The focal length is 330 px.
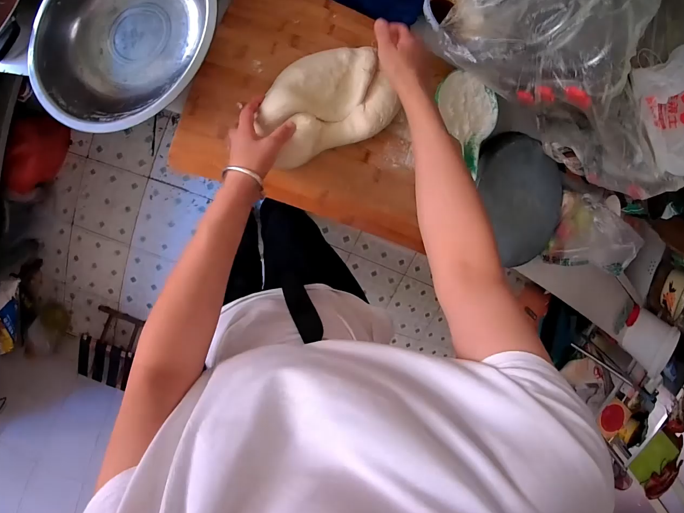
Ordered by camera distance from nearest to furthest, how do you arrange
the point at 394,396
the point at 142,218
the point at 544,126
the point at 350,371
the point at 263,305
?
the point at 394,396
the point at 350,371
the point at 263,305
the point at 544,126
the point at 142,218

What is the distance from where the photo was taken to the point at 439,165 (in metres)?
0.356

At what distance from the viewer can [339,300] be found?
18.42 inches

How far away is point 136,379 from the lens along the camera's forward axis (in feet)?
0.841

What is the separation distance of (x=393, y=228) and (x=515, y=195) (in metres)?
0.259

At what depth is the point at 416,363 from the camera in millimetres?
249

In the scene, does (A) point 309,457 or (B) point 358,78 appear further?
(B) point 358,78

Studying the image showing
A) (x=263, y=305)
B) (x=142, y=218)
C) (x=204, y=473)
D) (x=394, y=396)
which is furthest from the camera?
(x=142, y=218)

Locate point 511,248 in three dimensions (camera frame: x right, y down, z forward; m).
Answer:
(0.344, -0.020, 0.609)

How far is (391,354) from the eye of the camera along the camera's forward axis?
271mm

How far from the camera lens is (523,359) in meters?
0.219

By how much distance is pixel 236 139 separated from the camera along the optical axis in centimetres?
37.9

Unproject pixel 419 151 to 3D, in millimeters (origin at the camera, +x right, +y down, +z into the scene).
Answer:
(94, -125, 375)

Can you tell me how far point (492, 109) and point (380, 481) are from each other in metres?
0.567

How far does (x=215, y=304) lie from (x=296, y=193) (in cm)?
25.1

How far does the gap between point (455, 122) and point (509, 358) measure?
0.398 m

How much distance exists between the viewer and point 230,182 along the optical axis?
343mm

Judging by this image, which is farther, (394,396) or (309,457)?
(394,396)

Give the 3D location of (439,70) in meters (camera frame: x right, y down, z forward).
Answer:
(0.181, -0.327, 0.503)

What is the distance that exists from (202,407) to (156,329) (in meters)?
0.103

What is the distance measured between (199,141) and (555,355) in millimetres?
1896

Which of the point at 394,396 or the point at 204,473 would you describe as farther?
the point at 394,396

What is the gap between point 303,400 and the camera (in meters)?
0.215
